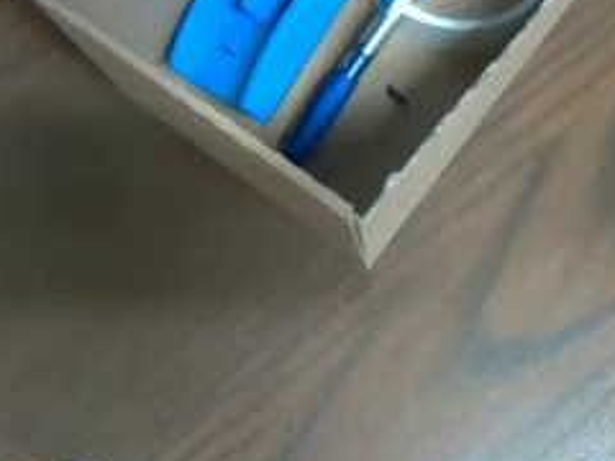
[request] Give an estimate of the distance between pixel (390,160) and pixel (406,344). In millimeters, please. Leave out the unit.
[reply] 81
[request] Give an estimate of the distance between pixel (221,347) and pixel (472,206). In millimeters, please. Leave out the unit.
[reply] 121
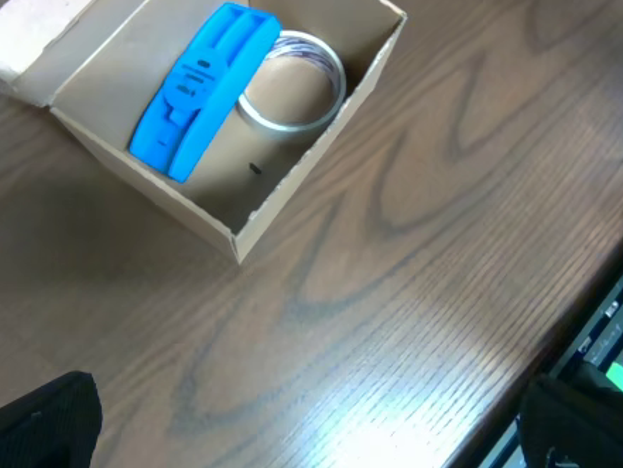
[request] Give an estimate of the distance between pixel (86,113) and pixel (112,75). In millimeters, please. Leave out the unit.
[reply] 30
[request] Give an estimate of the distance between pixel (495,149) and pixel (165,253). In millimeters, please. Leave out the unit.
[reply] 290
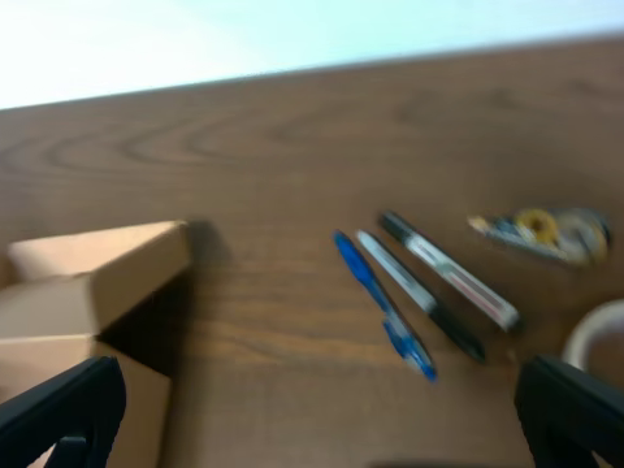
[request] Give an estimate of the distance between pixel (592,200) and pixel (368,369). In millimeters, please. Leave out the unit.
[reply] 223
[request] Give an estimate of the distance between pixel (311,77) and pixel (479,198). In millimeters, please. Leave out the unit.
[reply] 254
